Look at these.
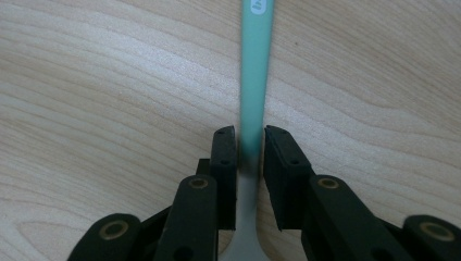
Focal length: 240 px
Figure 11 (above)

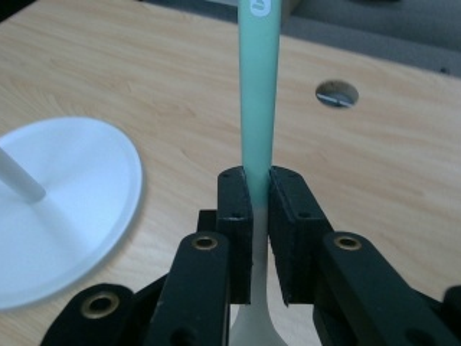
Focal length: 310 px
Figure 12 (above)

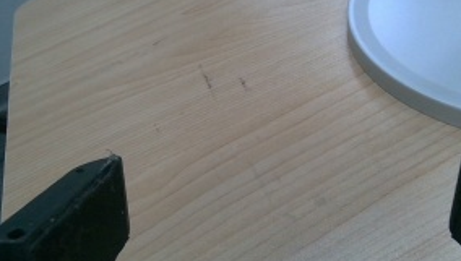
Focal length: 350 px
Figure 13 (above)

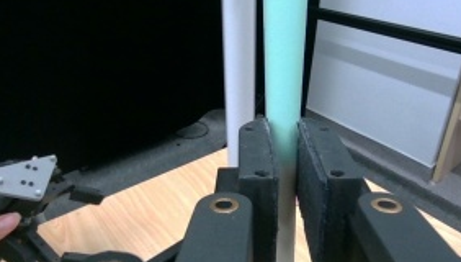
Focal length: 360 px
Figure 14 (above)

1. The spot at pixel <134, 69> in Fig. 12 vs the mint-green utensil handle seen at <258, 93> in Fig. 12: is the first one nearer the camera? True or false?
false
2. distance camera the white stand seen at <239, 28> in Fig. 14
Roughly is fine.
202 mm
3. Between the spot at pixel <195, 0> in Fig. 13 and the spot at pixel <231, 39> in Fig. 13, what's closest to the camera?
the spot at pixel <231, 39> in Fig. 13
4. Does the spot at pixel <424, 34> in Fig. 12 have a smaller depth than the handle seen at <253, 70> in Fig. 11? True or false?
false
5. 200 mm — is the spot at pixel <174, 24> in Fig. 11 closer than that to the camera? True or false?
true
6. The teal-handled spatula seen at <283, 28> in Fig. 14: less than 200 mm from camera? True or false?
true
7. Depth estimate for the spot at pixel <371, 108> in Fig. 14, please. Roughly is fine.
1631 mm
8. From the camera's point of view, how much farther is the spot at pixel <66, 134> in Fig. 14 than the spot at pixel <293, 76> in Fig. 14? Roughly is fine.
1326 mm
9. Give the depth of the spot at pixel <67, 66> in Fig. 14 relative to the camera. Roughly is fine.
1304 mm
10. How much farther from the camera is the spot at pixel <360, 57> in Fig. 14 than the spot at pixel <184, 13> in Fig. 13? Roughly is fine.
1270 mm
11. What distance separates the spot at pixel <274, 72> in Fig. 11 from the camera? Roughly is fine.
115 mm
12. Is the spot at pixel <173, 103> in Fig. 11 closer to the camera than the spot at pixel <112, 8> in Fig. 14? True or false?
true
